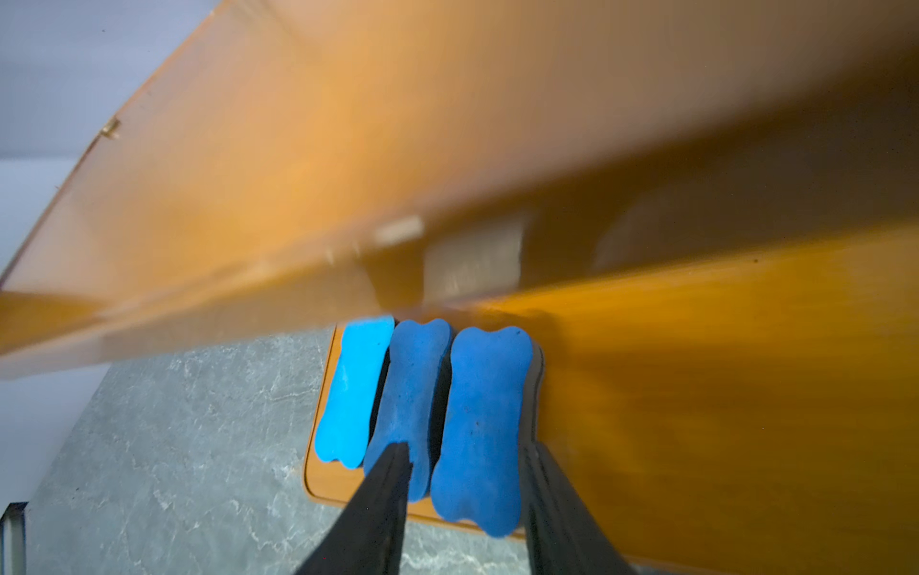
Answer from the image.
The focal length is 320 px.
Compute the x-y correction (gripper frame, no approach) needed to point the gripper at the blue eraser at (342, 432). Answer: left 6 cm, down 4 cm
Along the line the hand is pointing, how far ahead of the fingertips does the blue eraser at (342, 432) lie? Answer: 5 cm
